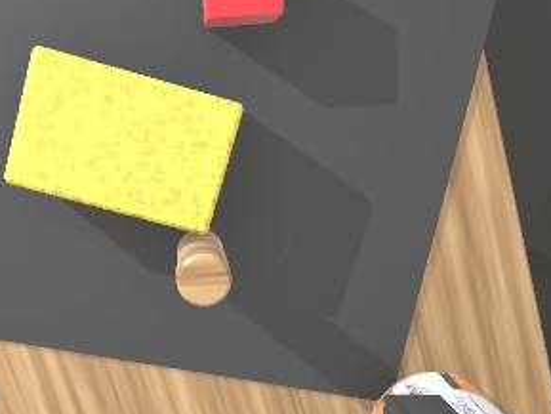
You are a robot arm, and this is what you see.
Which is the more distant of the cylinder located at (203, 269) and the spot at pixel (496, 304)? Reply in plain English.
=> Of the cylinder located at (203, 269) and the spot at pixel (496, 304), the more remote from the camera is the spot at pixel (496, 304).
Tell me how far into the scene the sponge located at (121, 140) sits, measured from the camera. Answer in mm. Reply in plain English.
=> The depth at the sponge located at (121, 140) is 252mm.
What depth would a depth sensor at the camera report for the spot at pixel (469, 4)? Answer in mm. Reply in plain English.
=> In camera coordinates, the spot at pixel (469, 4) has a depth of 305mm.
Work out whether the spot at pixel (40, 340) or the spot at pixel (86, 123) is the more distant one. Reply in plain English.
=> Between the spot at pixel (40, 340) and the spot at pixel (86, 123), the one lying at greater depth is the spot at pixel (40, 340).
